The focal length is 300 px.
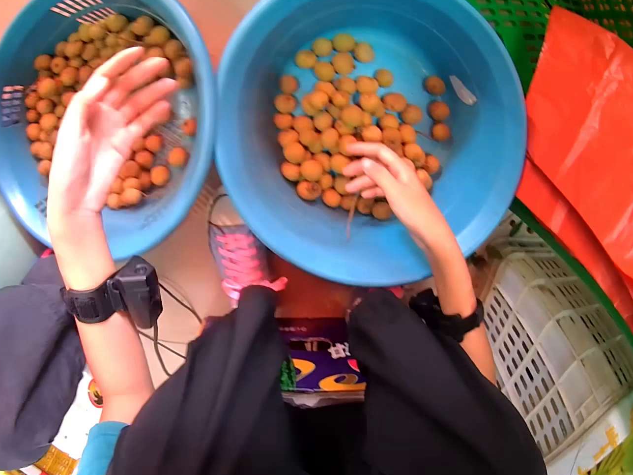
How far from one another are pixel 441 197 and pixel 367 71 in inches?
7.64

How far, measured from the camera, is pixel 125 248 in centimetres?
32.2

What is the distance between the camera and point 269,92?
1.103ft

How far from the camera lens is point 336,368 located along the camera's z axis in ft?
1.457

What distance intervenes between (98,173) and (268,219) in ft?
0.601

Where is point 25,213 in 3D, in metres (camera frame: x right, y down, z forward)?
(-0.418, -0.038, 0.286)

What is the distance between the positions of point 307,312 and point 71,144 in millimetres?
457

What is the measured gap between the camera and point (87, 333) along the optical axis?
0.218m

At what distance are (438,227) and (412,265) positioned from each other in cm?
10.6

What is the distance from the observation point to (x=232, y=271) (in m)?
0.412

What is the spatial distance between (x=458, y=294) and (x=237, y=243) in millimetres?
290

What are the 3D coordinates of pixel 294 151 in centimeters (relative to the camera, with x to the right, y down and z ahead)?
(-2.4, -10.6, 36.3)

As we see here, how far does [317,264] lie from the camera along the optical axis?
33.9 centimetres

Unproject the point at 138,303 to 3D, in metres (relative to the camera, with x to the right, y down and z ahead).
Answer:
(-0.153, 0.059, 0.226)

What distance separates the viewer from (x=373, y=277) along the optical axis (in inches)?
14.15

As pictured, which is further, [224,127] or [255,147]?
[255,147]

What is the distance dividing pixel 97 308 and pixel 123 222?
19.1cm

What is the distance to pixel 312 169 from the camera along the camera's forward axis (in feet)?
1.233

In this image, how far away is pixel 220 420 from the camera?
14.6cm
